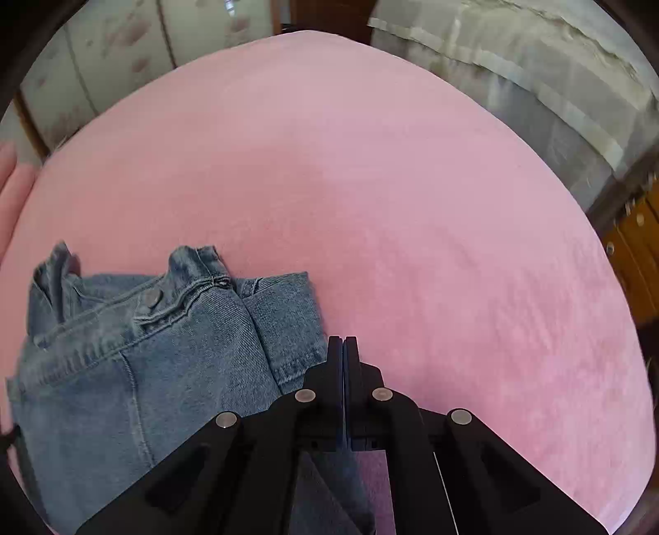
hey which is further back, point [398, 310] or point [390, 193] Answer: Comparing point [390, 193] and point [398, 310], the more distant object is point [390, 193].
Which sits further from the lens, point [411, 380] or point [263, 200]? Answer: Of point [263, 200] and point [411, 380], the one with the larger depth is point [263, 200].
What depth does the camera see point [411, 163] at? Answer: Point [411, 163] is at a depth of 23 centimetres.
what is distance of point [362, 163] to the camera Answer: Point [362, 163] is at a depth of 23 centimetres.
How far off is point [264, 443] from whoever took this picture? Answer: Along the camera's viewing axis, point [264, 443] is 6 centimetres out.
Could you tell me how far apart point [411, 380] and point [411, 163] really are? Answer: The segment joining point [411, 380] and point [411, 163] has a length of 20 centimetres.
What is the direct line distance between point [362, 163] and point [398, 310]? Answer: The vector from point [362, 163] to point [398, 310] has a length of 15 centimetres.
